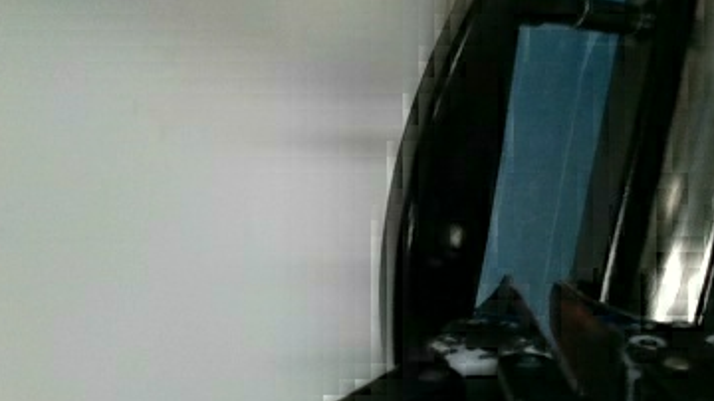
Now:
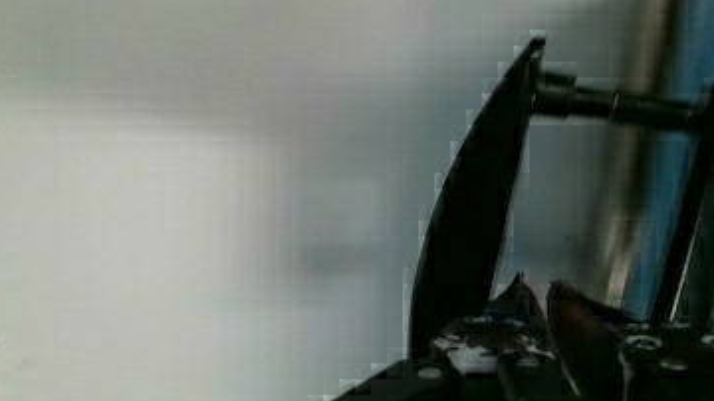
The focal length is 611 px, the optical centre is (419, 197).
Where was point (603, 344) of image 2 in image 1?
on the gripper
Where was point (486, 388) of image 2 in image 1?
on the gripper
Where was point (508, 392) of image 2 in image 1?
on the gripper
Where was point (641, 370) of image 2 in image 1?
on the gripper
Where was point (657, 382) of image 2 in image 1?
on the gripper
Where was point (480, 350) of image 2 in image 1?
on the gripper
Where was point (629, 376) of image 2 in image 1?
on the gripper
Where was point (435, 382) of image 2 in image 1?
on the gripper
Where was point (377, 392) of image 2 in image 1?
on the gripper
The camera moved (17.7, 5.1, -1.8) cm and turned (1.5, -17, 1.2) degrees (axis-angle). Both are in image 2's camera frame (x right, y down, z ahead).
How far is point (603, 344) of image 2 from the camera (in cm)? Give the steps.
Same point in image 1: it moves with the camera, so can't triangulate
Estimated depth ≈ 13.1 cm
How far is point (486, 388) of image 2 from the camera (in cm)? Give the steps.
Same point in image 1: it moves with the camera, so can't triangulate
Estimated depth ≈ 11.0 cm
